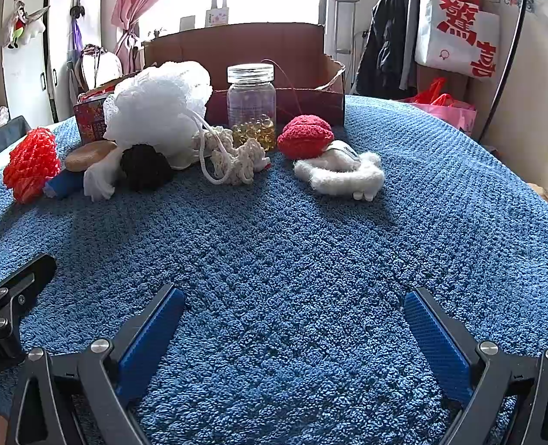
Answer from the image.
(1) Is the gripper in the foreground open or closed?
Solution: It is open.
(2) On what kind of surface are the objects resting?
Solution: A blue textured cloth
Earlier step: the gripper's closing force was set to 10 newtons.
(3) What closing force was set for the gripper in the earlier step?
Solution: 10 newtons
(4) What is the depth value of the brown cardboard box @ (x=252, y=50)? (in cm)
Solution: 44.7
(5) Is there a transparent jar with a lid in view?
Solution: Yes, a transparent jar with a lid is visible.
